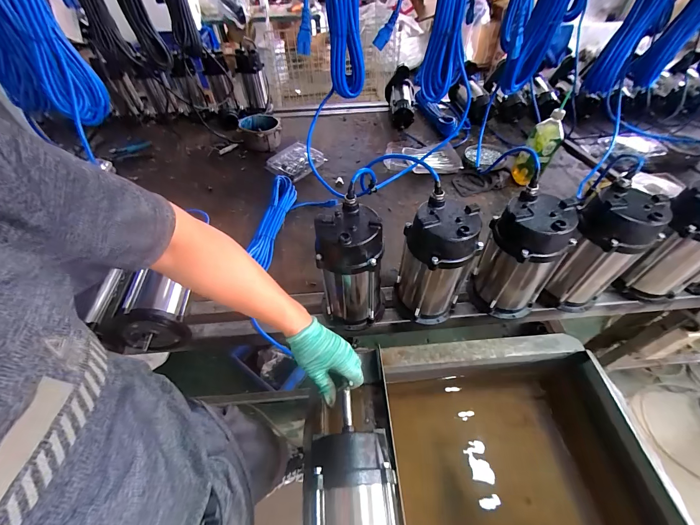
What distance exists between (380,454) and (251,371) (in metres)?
0.985

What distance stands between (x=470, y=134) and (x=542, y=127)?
310mm

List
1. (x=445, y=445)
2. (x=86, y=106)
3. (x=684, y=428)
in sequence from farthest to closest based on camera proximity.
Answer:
(x=684, y=428)
(x=445, y=445)
(x=86, y=106)

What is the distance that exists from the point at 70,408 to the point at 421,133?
1165 millimetres

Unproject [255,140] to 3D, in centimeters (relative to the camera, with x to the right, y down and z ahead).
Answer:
(-32.9, -42.7, 106.1)

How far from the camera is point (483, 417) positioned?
0.726 m

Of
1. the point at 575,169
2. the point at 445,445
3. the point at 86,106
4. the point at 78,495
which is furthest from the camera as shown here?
the point at 575,169

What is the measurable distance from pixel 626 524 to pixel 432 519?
346mm

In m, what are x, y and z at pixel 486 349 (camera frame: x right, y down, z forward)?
(0.284, 0.182, 0.634)

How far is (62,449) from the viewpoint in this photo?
0.597 feet

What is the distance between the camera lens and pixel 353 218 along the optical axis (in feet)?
1.737

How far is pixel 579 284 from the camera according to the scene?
63.2 centimetres

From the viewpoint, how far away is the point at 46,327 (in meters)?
0.199

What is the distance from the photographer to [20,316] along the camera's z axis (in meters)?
0.189

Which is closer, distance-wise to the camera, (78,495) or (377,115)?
(78,495)

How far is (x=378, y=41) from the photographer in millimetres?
571

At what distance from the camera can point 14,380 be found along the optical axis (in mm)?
169

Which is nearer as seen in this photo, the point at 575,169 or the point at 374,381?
the point at 374,381

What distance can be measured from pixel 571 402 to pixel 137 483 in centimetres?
77.9

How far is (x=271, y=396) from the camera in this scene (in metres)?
1.152

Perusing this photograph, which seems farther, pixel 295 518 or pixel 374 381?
pixel 295 518

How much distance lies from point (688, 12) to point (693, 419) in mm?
1418

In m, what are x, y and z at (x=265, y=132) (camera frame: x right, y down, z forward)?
(-0.292, -0.452, 1.057)
